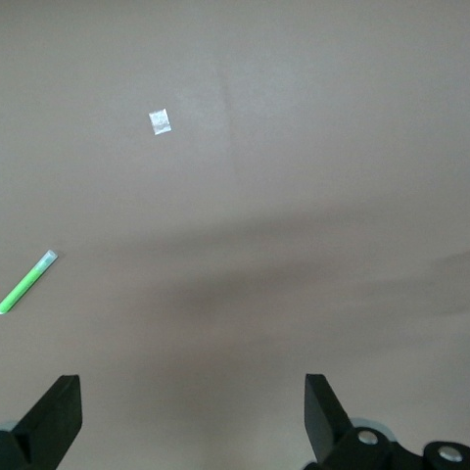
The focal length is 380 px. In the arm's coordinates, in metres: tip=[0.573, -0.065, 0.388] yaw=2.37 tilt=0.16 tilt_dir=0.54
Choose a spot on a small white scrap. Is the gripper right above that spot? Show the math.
Small white scrap: pixel (161, 121)
Going straight down, the gripper lands at: (221, 217)
Error right in the image ≈ -0.079 m
Error up in the image ≈ 0.133 m
Image right, in the arm's axes = (cos(yaw), sin(yaw)) = (cos(2.37), sin(2.37)) = (-0.717, 0.697)
Image up, in the arm's axes = (-sin(yaw), cos(yaw)) = (-0.697, -0.717)
Move = error right × image right + error up × image up = -0.079 × (-0.717, 0.697) + 0.133 × (-0.697, -0.717) = (-0.036, -0.150) m
Goal = tip + move = (0.573, -0.065) + (-0.036, -0.150) = (0.537, -0.215) m
Distance to move = √((-0.036)² + (-0.150)²) = 0.154 m
Lined up (within 0.02 m)? 0.154 ≥ 0.02, so no
